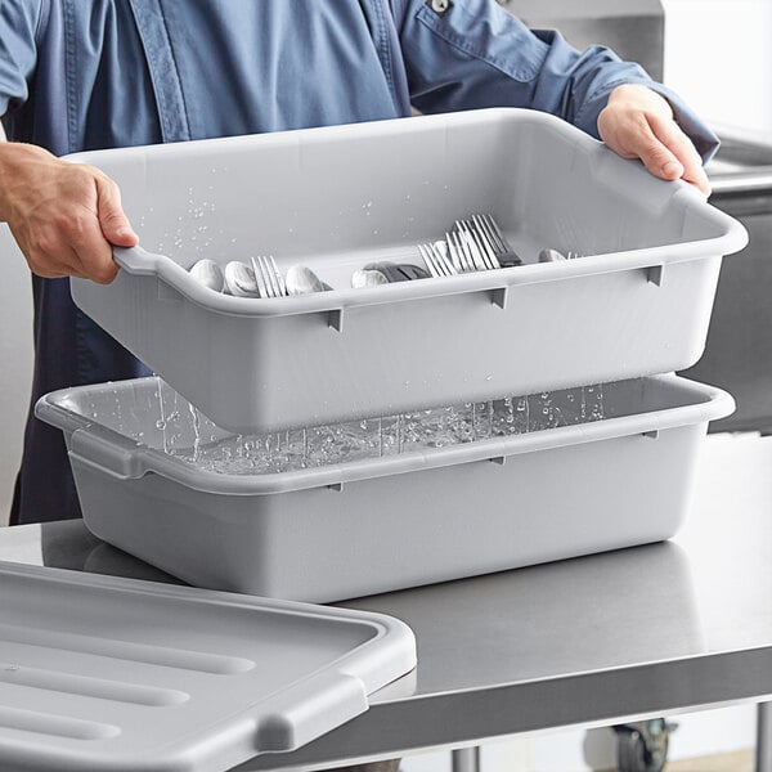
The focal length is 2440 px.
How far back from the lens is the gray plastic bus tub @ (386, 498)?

About 2.08 metres

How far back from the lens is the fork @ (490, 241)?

About 2.43 metres

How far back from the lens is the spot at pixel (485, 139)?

About 2.45 metres

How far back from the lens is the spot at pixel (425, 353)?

About 2.03 metres

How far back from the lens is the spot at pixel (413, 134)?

About 2.41 metres

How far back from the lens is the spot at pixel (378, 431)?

About 2.24 metres

